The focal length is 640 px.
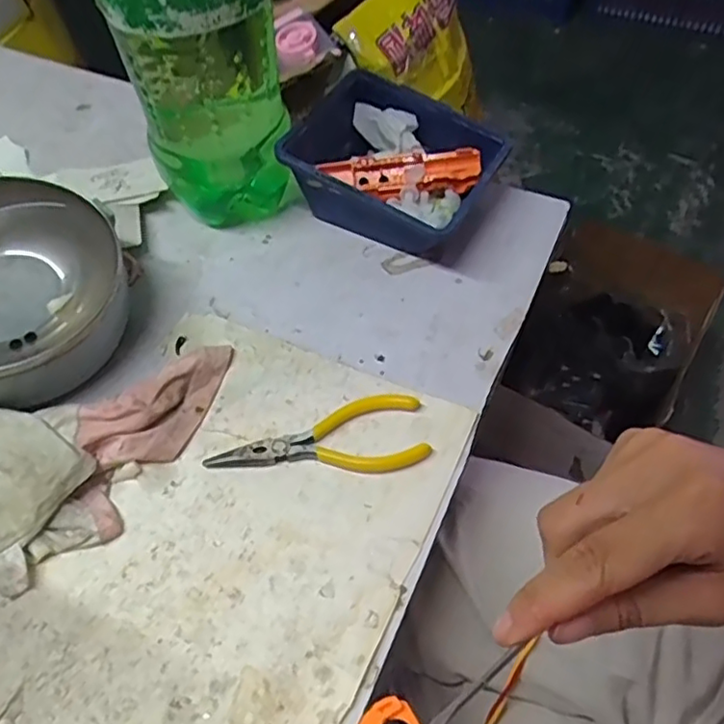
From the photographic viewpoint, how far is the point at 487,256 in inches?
18.39

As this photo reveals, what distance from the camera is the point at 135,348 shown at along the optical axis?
1.405 ft

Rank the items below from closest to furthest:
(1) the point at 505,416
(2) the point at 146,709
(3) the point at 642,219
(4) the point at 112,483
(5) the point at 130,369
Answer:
(2) the point at 146,709
(4) the point at 112,483
(5) the point at 130,369
(1) the point at 505,416
(3) the point at 642,219

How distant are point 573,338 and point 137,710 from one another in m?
0.773

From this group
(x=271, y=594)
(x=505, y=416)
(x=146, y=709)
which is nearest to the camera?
(x=146, y=709)

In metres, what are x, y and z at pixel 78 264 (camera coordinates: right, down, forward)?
(-0.181, -0.062, 0.409)

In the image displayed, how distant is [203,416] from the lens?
0.395 m

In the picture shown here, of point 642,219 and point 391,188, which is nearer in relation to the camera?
point 391,188

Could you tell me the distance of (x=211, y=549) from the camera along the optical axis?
1.136 feet

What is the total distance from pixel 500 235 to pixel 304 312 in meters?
0.159

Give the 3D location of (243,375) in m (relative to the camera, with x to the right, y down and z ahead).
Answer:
(-0.076, 0.009, 0.411)

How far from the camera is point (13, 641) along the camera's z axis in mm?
320

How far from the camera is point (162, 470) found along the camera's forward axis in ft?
1.227

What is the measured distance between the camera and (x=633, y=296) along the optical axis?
0.997 m

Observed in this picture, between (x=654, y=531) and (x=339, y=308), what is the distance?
281mm

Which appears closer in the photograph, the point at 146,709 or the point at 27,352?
the point at 146,709

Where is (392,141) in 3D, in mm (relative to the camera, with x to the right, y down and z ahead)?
(23, -166, 481)

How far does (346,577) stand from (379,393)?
115 millimetres

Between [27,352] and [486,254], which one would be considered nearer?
[27,352]

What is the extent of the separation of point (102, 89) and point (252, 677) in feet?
1.706

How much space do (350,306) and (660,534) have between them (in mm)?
281

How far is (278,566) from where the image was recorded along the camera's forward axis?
34.0 cm

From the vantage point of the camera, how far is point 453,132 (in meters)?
0.478
